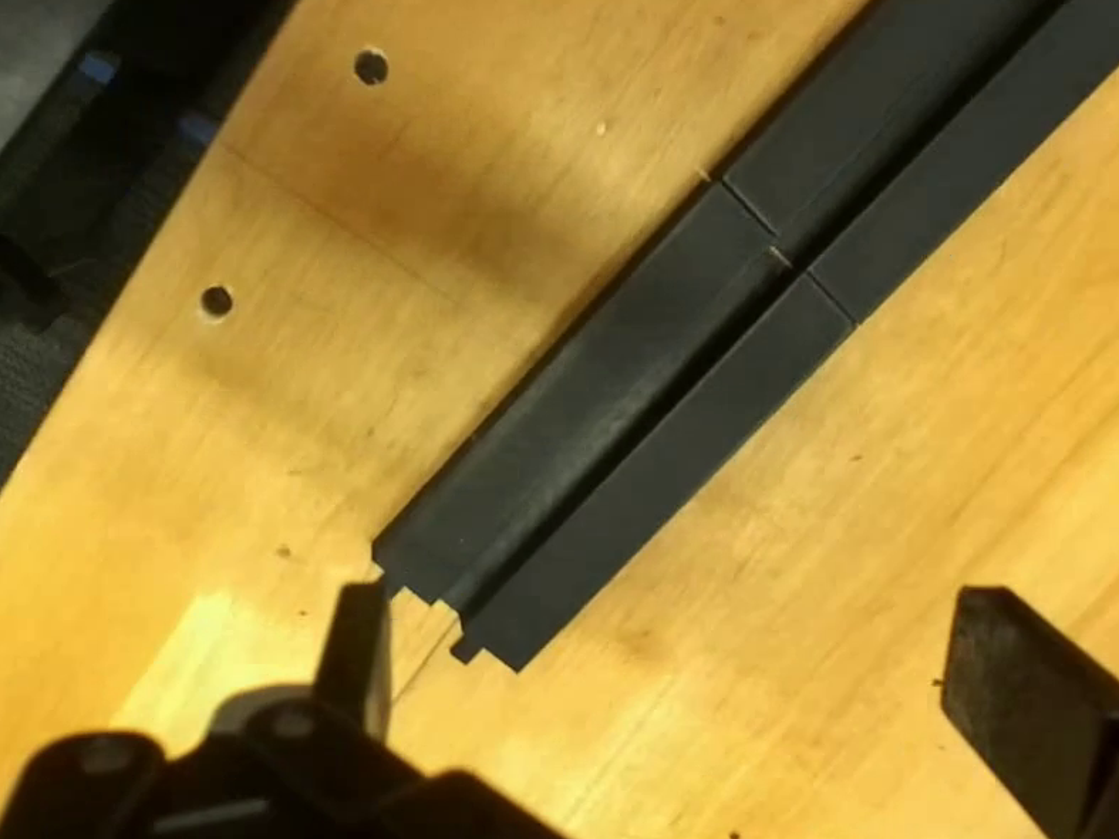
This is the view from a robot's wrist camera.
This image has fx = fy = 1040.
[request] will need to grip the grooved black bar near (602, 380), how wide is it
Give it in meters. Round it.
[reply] Approximately 0.03 meters
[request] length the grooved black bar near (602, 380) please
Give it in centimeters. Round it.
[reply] Approximately 16 centimeters
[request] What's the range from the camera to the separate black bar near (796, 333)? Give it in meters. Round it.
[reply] Approximately 0.32 meters
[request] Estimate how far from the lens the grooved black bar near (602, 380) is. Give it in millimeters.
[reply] Approximately 317 millimeters
